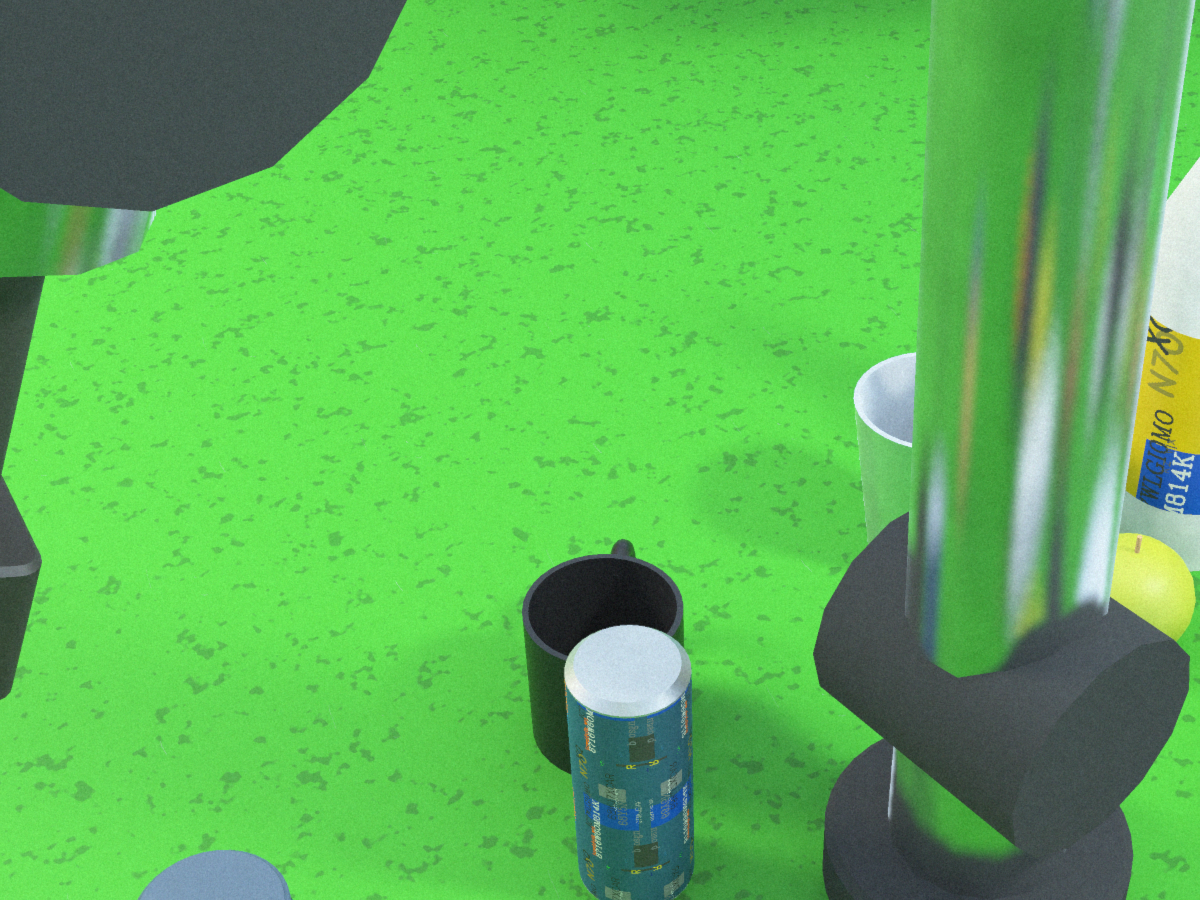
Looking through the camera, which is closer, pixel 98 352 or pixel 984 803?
pixel 984 803

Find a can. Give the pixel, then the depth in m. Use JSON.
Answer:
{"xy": [631, 762], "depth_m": 0.773}

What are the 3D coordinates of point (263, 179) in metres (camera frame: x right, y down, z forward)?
(-0.246, -0.198, 1.362)

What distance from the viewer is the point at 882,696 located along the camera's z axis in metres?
0.747

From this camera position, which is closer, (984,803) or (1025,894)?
(984,803)

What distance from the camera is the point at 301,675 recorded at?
964mm

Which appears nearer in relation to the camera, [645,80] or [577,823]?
[577,823]

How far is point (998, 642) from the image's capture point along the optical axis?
2.290 feet

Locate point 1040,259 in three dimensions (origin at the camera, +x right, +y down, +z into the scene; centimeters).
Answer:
(13.8, -6.0, 58.6)

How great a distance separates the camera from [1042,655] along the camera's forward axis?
0.702m

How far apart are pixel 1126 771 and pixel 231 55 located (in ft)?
1.836

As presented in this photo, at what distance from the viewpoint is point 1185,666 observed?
0.738 m

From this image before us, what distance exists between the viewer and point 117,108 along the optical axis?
0.296m

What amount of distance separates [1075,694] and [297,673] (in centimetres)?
43.2

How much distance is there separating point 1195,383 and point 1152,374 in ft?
0.076

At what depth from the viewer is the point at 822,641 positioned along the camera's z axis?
2.521ft

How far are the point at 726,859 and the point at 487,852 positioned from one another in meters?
0.111

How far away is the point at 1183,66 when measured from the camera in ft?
1.858
